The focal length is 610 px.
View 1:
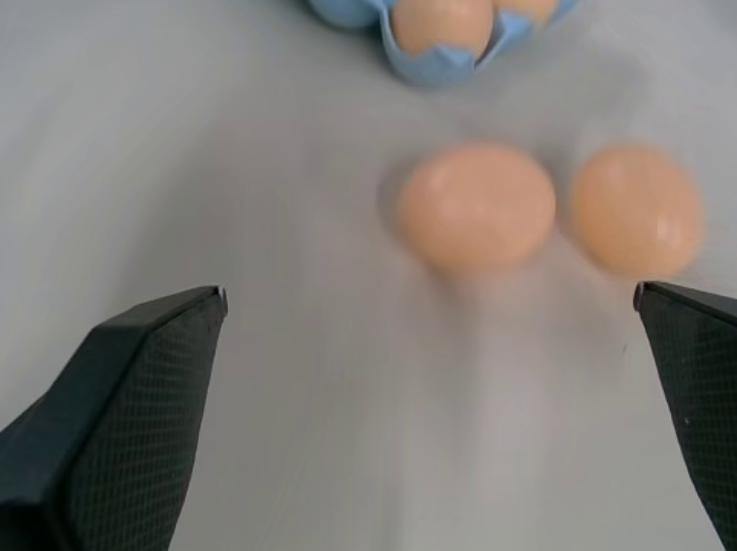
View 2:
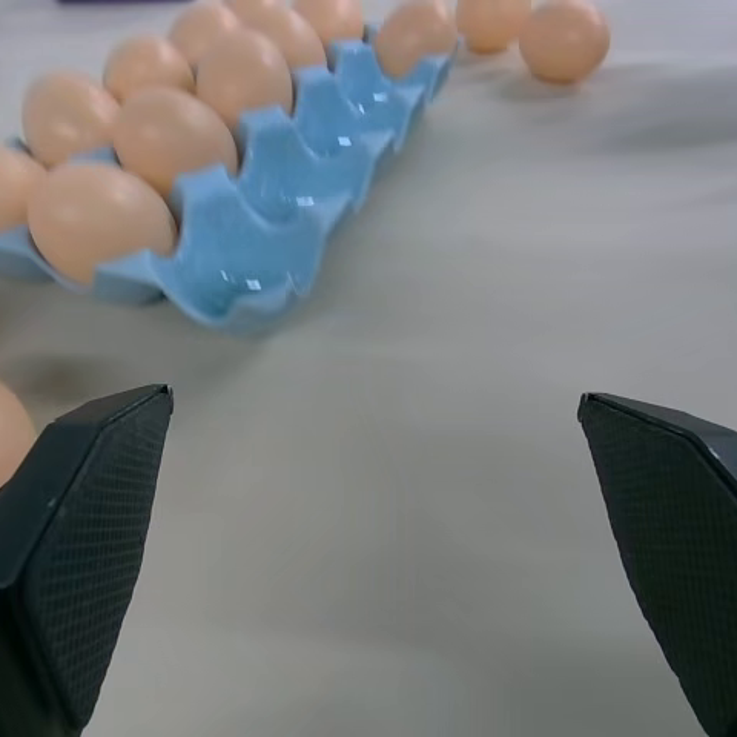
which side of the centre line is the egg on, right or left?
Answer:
left
